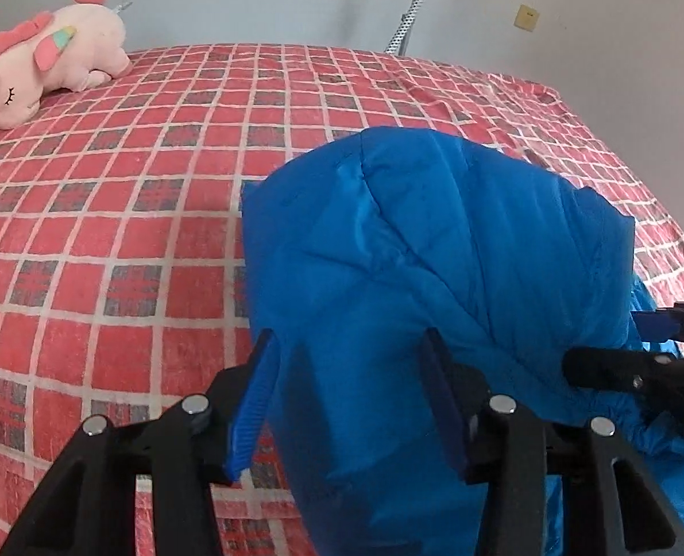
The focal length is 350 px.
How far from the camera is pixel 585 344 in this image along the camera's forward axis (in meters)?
0.134

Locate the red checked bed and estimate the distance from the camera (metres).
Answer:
(91, 220), 0.240 metres

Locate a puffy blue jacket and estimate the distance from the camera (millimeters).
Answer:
(435, 243), 144 millimeters

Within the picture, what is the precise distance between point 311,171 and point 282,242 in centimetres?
3.9

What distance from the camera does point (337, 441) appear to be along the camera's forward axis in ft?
0.385

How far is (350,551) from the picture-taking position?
9.8 centimetres

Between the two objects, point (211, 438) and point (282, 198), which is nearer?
point (211, 438)

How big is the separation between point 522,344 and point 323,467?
3.73 inches

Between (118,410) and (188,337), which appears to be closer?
(118,410)

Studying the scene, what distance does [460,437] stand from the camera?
71 mm

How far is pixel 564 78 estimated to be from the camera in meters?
1.056

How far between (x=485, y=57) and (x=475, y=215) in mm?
1226

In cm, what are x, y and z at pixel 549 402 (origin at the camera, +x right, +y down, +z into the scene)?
(8.6, 5.4, 12.3)

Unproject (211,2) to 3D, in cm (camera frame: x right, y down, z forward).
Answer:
(-40.8, -82.5, 77.1)

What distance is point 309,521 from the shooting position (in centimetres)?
11.3

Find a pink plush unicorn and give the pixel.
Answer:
(50,60)

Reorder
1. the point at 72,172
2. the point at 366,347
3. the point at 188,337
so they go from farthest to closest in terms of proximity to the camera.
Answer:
the point at 72,172, the point at 188,337, the point at 366,347

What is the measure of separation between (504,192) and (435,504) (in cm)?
13.4

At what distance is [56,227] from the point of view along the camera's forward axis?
228mm

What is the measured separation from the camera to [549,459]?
0.065m
